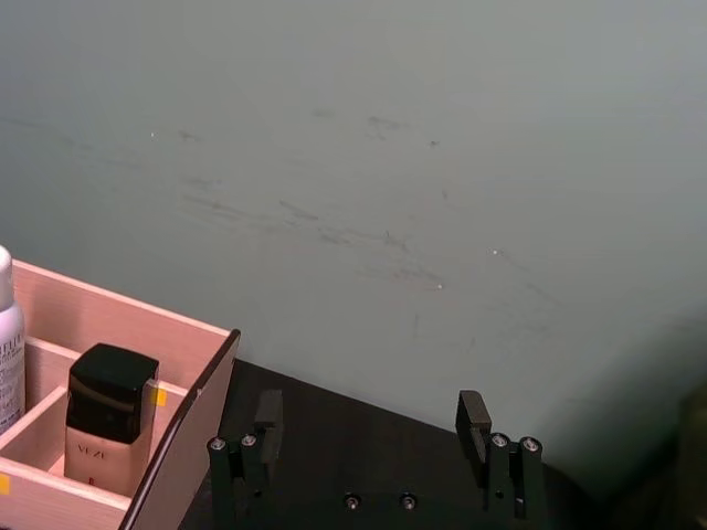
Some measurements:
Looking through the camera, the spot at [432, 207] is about 16in away.
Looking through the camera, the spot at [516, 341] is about 18in away.
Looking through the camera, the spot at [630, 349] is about 17in away.
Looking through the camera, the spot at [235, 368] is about 19in away.
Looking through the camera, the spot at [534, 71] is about 14in away.
